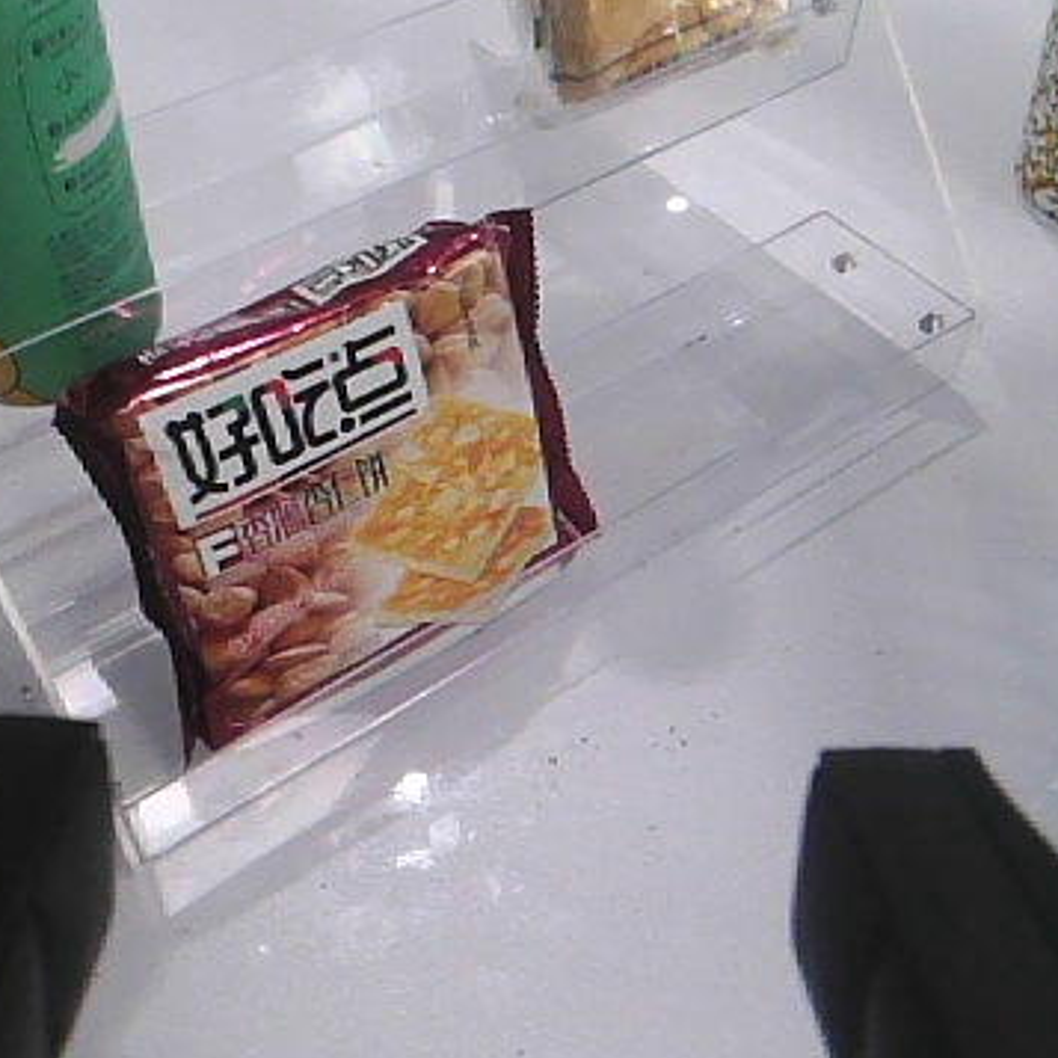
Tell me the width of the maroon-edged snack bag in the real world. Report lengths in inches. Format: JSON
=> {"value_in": 5}
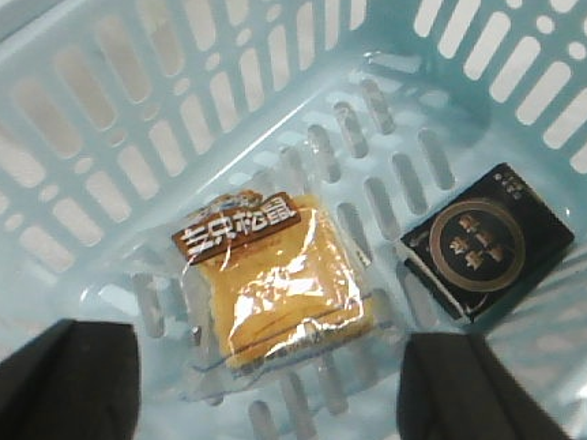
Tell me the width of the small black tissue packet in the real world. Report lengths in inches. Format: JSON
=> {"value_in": 2}
